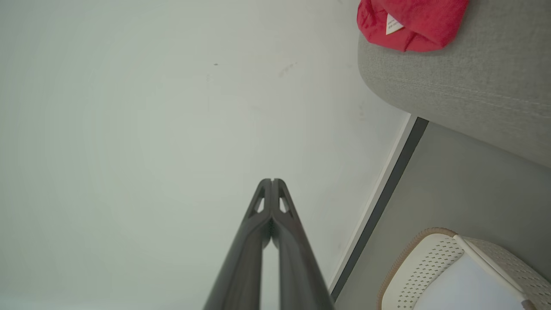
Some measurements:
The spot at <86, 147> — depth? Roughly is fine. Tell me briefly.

Looks like 54 centimetres.

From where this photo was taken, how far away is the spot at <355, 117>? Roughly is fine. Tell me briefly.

Around 56 centimetres.

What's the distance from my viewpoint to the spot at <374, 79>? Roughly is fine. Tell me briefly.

The spot at <374, 79> sits about 33 centimetres away.

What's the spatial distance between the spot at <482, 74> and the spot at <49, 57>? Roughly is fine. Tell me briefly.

roughly 76 centimetres

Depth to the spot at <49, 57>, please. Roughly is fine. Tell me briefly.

44 centimetres from the camera.

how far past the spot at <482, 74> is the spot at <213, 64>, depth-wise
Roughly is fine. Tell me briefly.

Depth difference is 33 centimetres.

